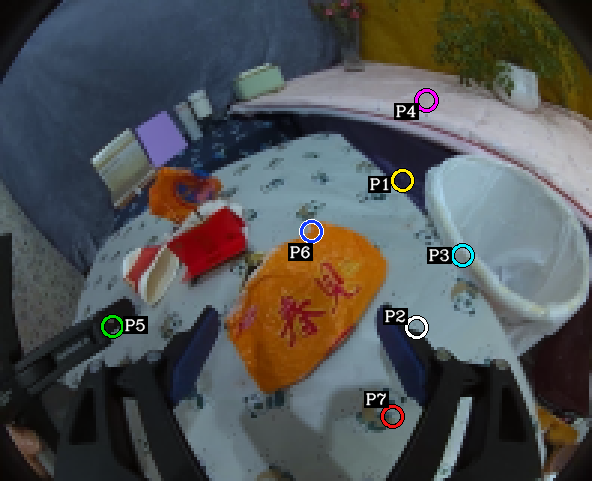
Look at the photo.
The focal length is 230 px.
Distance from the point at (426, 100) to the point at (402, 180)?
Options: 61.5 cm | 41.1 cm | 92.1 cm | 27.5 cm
27.5 cm
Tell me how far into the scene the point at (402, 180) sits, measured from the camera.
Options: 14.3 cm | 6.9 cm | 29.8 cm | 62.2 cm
62.2 cm
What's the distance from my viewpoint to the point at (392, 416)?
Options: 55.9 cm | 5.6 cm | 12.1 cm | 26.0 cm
12.1 cm
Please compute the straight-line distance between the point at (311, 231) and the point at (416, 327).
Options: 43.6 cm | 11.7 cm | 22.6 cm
11.7 cm
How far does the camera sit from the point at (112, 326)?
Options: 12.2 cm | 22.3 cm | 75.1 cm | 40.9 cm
12.2 cm
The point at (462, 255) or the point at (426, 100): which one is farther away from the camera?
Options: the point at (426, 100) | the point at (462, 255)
the point at (426, 100)
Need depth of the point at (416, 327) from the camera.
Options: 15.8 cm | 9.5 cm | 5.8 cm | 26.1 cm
15.8 cm
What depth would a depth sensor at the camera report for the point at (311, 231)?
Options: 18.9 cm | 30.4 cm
18.9 cm
